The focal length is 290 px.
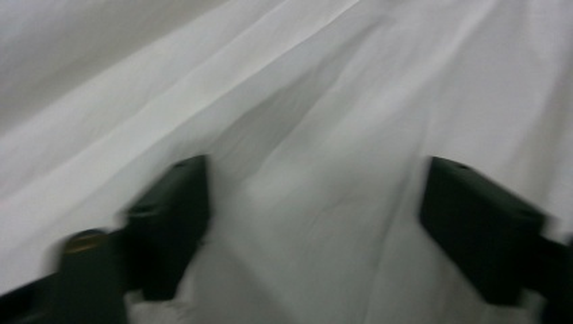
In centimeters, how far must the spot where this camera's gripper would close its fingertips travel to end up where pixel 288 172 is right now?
1.9

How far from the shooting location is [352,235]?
12.1cm

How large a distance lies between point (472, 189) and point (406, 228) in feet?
0.125

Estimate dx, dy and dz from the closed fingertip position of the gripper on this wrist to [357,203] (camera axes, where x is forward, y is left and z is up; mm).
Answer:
(14, -22, -11)

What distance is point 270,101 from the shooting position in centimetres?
14.0

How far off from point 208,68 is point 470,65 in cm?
13.6

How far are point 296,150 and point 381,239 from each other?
0.174 ft

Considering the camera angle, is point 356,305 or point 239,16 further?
point 239,16

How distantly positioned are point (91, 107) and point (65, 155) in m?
0.025

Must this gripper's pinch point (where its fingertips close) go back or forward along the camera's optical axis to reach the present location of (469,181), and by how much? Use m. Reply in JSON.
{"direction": "back", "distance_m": 0.033}

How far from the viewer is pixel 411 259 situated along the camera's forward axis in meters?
0.114

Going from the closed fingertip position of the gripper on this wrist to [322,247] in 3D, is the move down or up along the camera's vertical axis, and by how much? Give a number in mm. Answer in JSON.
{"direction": "down", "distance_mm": 28}

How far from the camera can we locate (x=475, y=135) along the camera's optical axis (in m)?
0.138

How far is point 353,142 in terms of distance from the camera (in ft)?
0.445

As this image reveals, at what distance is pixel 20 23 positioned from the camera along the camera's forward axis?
0.484ft

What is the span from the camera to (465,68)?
5.95 inches

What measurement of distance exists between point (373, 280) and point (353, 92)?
0.087m

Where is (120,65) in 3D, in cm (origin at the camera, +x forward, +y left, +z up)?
(14.6, 8.3, 4.8)

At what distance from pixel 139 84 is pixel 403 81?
13.1cm

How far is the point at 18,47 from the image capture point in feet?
0.469

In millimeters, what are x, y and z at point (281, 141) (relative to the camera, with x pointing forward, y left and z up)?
(139, 2, 10)

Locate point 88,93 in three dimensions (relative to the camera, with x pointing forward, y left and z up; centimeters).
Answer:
(13.9, 9.4, 3.2)

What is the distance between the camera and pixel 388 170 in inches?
5.21

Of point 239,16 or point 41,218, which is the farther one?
point 239,16
